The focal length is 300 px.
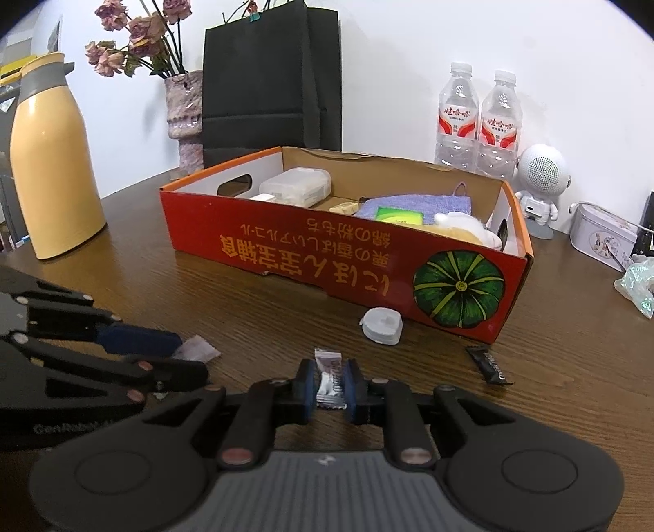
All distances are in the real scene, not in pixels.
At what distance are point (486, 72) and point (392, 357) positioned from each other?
0.445m

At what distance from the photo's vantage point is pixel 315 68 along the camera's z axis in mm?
378

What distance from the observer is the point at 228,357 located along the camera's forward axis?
184 mm

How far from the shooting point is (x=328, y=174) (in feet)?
1.289

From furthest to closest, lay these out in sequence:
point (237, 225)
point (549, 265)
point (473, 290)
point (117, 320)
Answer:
point (549, 265) → point (237, 225) → point (473, 290) → point (117, 320)

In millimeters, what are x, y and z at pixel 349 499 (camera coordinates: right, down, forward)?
(4, 36, 44)

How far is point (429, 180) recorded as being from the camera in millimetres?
352

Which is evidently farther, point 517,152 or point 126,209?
point 126,209

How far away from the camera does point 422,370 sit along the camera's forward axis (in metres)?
0.176

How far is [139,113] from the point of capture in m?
0.720

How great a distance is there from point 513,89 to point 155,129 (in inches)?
36.41

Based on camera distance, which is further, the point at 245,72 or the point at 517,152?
the point at 245,72

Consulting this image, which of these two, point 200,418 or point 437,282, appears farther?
point 437,282

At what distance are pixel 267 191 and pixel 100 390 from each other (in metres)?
0.321

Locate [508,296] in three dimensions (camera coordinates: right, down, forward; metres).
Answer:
(0.110, 0.002, 0.163)

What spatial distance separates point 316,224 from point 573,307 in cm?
25.2

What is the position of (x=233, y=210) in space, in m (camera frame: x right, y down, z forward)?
(-0.075, -0.065, 0.225)

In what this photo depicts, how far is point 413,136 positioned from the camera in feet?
1.460

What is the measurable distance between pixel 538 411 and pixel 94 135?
62.93 inches

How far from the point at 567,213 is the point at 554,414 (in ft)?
1.290

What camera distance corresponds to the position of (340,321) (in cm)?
21.1

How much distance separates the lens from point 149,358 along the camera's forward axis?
5.03 inches

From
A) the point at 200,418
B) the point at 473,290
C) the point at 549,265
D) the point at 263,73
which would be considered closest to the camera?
the point at 200,418
